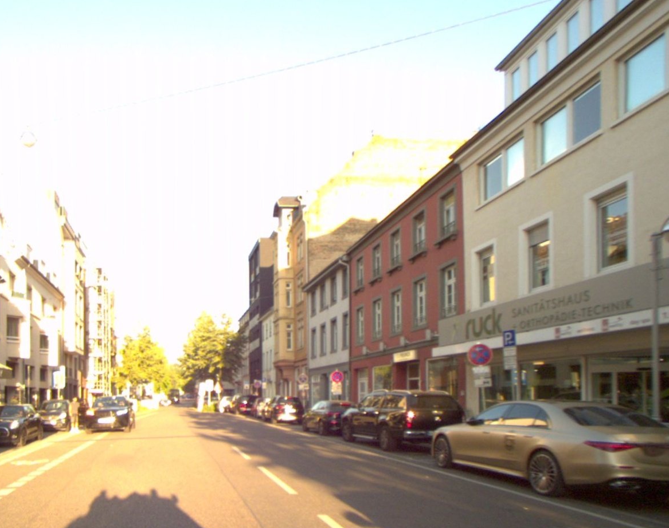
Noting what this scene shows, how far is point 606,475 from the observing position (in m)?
7.62

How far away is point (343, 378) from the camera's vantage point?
26.7 metres

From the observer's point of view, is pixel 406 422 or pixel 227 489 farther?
pixel 406 422

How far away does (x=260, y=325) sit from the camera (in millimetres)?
60948

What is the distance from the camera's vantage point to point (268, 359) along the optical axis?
2233 inches

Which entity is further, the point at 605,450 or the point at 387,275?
the point at 387,275

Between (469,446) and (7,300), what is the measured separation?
27.2 meters

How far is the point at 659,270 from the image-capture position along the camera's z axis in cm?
1093

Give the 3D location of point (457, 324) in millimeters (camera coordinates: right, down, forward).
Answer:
(3725, 2027, 18095)

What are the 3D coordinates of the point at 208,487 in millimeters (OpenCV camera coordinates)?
(-2071, 3733, 8211)

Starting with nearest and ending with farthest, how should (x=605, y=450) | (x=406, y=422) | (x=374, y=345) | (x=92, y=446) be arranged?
(x=605, y=450) < (x=406, y=422) < (x=92, y=446) < (x=374, y=345)

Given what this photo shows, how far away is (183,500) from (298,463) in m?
4.81

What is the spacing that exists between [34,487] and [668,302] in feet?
39.9

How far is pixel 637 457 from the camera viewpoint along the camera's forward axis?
7.77 m

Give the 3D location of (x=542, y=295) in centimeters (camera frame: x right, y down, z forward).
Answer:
(549, 105, 1661)

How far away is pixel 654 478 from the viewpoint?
7.64 metres

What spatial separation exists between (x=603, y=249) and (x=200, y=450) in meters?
11.3

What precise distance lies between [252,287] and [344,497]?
202ft

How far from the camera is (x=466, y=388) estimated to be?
19.6 meters

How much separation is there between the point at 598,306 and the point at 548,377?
794 cm

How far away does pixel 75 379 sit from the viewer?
46252mm

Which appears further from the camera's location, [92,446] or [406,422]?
[92,446]

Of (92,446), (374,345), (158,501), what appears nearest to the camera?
(158,501)
